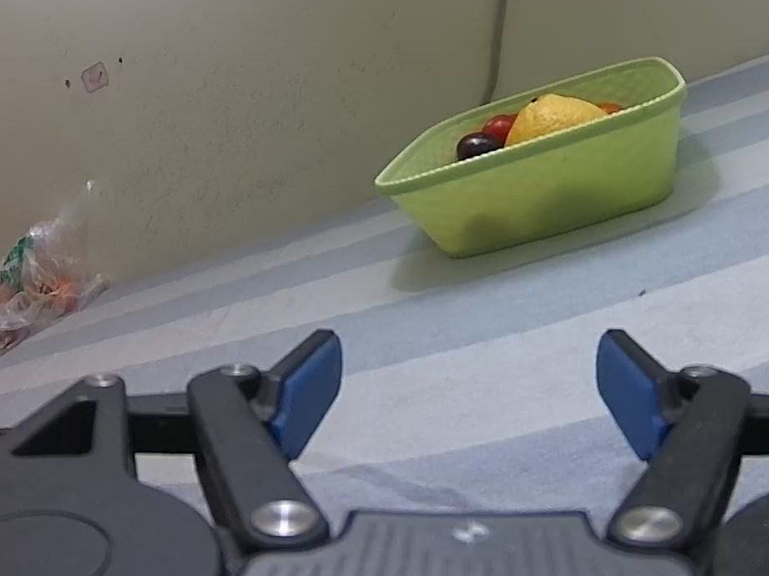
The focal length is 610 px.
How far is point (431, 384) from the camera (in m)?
0.222
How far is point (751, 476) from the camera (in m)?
0.115
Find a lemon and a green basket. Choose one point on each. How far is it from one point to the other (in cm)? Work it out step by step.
Lemon: pixel (547, 114), depth ≈ 30.2 cm
Green basket: pixel (597, 171), depth ≈ 28.5 cm
Difference in the image plane ≈ 3.6 cm
Depth difference = 30.2 - 28.5 = 1.7 cm
Distance = √(difference in the image plane² + depth difference²) = √(3.6² + 1.7²) = 4.0 cm
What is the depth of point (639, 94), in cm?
40.4
